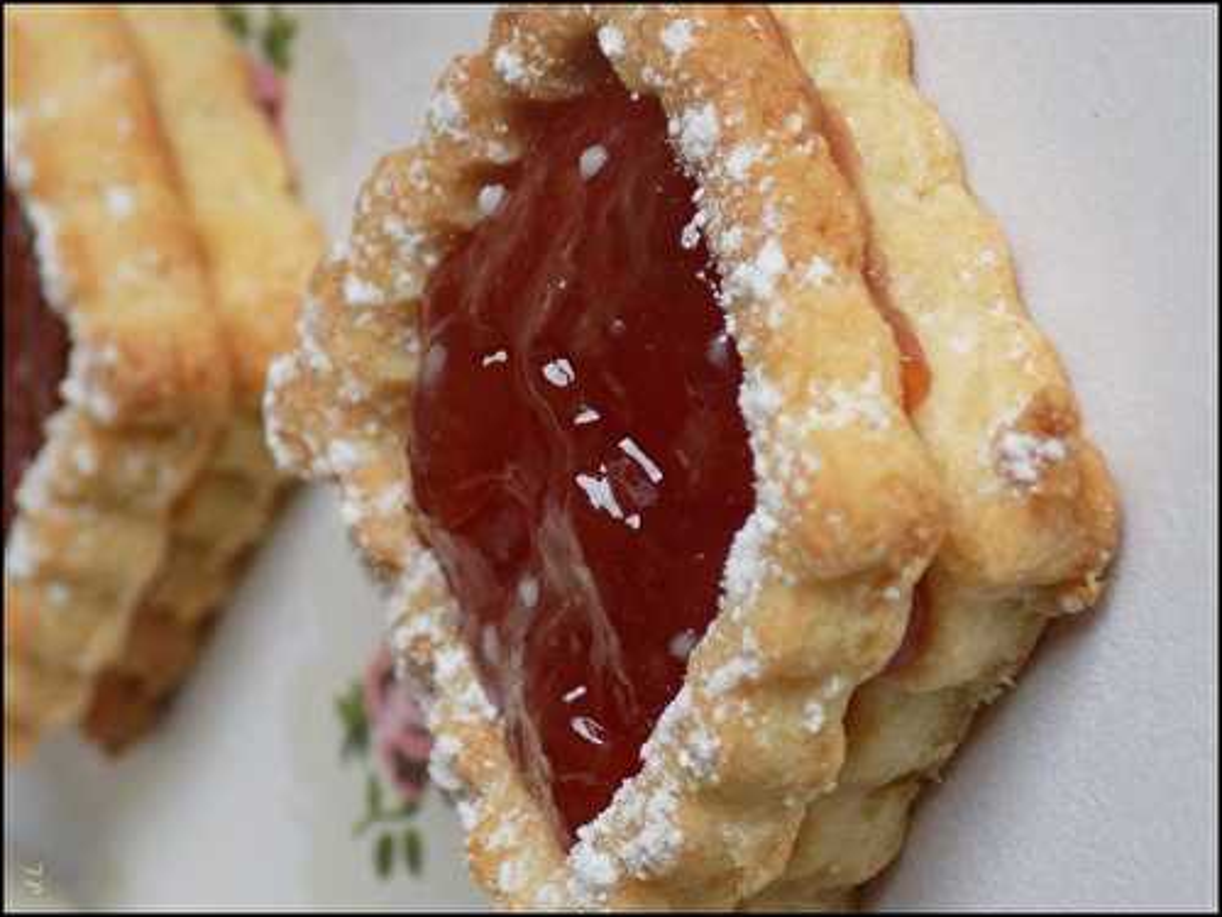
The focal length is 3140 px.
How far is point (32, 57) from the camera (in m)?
0.20
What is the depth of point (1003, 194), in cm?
16.0
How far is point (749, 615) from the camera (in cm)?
15.1
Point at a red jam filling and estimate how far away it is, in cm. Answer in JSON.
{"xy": [578, 443], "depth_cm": 15.9}
